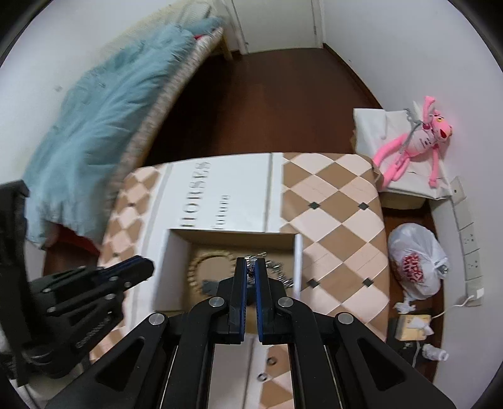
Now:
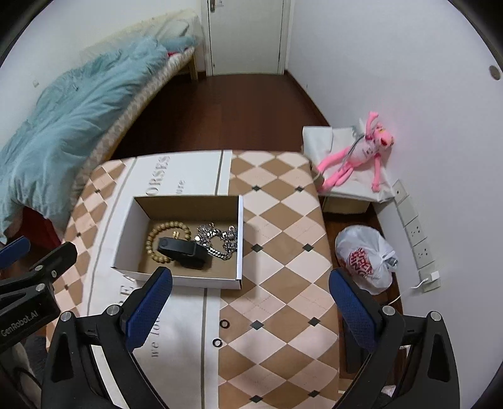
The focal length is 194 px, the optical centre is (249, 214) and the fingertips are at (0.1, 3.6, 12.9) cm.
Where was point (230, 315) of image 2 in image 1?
[278, 353]
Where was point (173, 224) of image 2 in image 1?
[218, 253]
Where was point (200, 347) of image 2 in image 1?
[244, 381]
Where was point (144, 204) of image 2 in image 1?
[183, 234]
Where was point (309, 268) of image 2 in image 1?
[366, 306]
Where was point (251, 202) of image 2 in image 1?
[309, 224]
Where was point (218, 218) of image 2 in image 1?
[269, 247]
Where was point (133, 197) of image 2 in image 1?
[169, 228]
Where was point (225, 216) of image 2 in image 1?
[278, 246]
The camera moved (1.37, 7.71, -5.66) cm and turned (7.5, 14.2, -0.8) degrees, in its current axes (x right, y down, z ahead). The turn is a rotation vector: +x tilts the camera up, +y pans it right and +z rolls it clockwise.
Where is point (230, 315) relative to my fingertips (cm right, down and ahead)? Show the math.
Match in image 1: (278, 353)
Lens distortion: too large to triangulate
Depth by eye ≈ 25.0 cm
Right of the camera ≈ -2.7 cm
Down from the camera ≈ 14.6 cm
Offset = (right, down, depth) − fingertips = (-2.7, 14.6, 25.0) − (0.1, 3.6, 12.9) = (-2.8, 11.0, 12.1) cm
Would the fingertips close on that exact spot? no
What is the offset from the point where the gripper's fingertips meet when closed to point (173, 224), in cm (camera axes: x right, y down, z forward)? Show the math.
Match in image 1: (218, 253)
Lens distortion: small
Without the rotation = (218, 253) rotated by (-7.5, -14.2, 0.8) degrees = (162, 284)
Shift in y = 284 − 224 = 60 px
Pixels from centre = 284 − 214 = 70 px
Depth = (focal length × move down − pixels from centre × move ahead) / shift = (194 × 7.71 − 70 × (-5.66)) / 60 = (1495.74 − (-396.2)) / 60 = 1891.94 / 60 = 31.5 cm
Right of the camera ≈ -13.1 cm
Down from the camera ≈ 1.7 cm
Offset = (right, down, depth) − fingertips = (-13.1, 1.7, 31.5) − (0.1, 3.6, 12.9) = (-13.2, -1.9, 18.6) cm
Would the fingertips close on that exact spot? no
